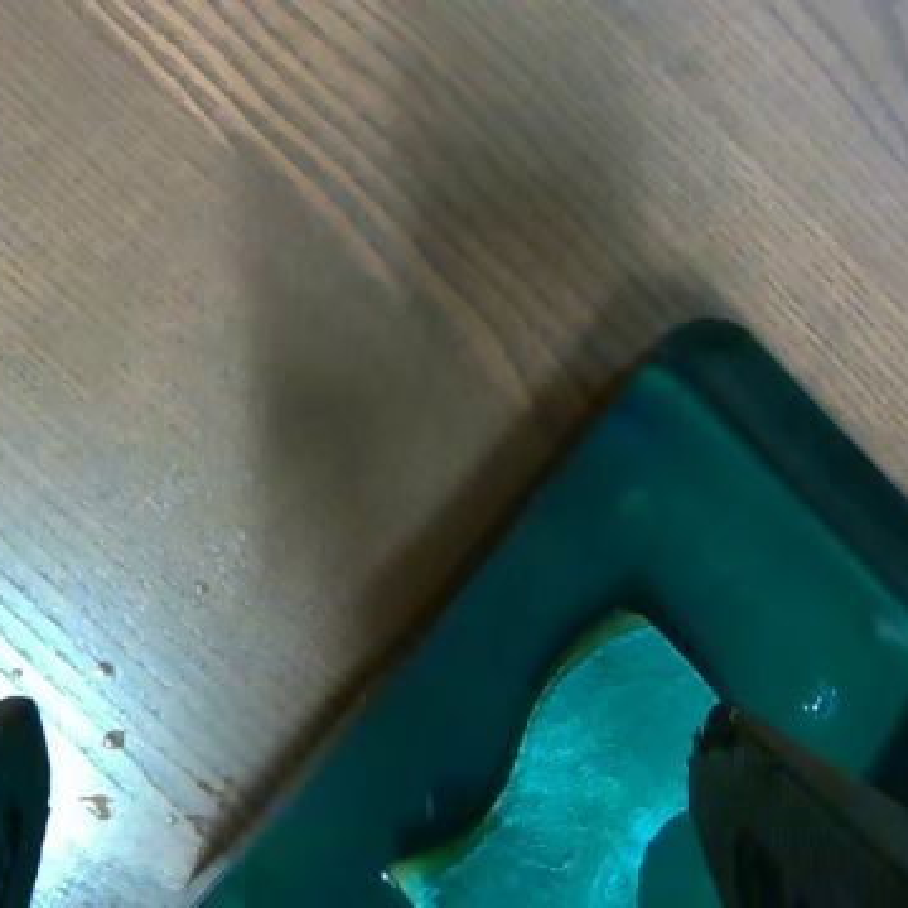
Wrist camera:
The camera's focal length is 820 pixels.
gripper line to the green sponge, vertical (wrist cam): down 15 cm
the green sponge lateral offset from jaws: right 6 cm
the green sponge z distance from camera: 25 cm
